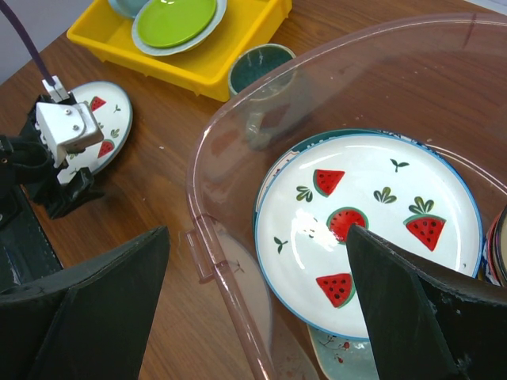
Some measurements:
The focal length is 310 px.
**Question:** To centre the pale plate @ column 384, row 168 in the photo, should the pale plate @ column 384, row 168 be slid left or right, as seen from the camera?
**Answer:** left

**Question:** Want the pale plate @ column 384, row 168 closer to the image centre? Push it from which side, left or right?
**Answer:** right

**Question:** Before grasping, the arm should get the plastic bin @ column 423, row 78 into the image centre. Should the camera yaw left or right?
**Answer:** right

